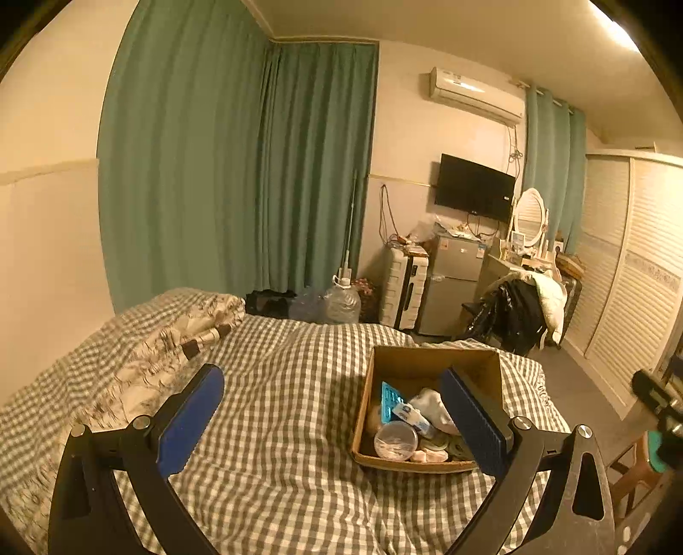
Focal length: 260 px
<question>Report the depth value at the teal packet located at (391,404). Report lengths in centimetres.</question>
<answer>37.7 centimeters, roughly.</answer>
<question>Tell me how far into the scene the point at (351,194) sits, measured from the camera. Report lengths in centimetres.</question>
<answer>209.2 centimeters or so.</answer>
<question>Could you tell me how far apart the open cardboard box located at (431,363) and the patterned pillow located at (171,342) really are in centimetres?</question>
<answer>They're about 51.0 centimeters apart.</answer>
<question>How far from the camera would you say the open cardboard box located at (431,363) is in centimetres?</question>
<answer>Around 41.8 centimeters.</answer>
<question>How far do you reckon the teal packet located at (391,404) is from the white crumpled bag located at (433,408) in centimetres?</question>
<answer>I get 6.9 centimeters.</answer>
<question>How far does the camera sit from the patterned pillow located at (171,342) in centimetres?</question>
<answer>Roughly 46.6 centimeters from the viewpoint.</answer>
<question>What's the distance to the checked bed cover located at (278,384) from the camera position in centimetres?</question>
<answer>It's roughly 44.5 centimeters from the lens.</answer>
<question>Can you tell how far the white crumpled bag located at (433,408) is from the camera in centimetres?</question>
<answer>35.5 centimeters.</answer>
